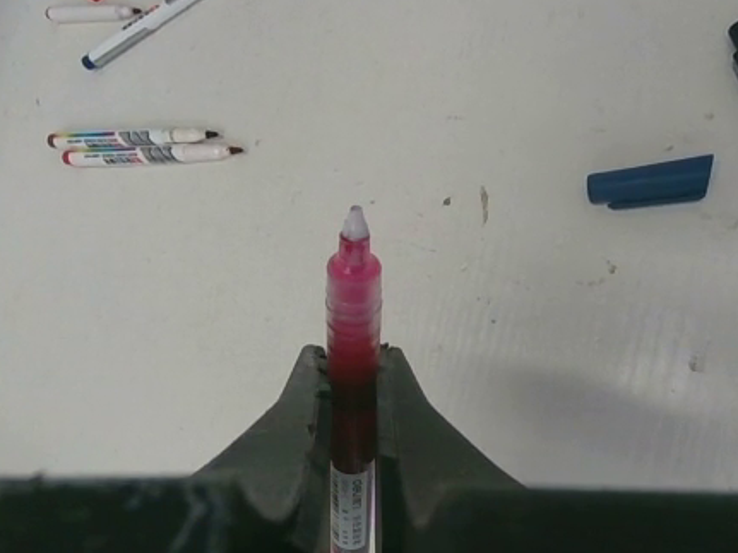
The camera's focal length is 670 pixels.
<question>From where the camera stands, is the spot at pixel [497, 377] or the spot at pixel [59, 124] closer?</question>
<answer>The spot at pixel [497, 377]</answer>
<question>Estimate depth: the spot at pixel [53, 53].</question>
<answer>43.3 cm</answer>
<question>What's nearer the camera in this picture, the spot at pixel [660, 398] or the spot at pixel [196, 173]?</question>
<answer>The spot at pixel [660, 398]</answer>
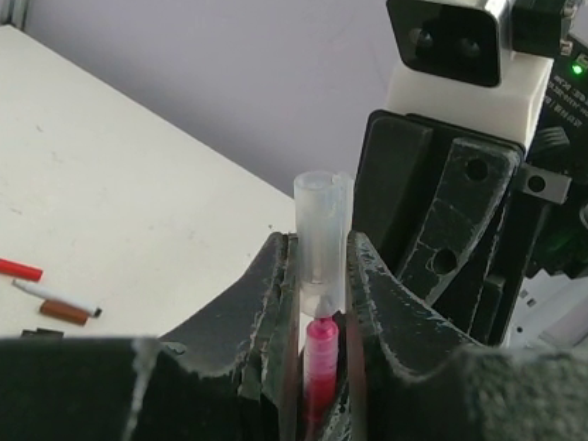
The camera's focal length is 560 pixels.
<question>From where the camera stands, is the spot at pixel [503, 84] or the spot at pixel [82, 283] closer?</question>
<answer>The spot at pixel [503, 84]</answer>
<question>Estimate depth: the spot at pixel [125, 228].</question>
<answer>64.1 cm</answer>
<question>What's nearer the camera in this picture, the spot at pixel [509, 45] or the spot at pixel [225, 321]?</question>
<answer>The spot at pixel [225, 321]</answer>
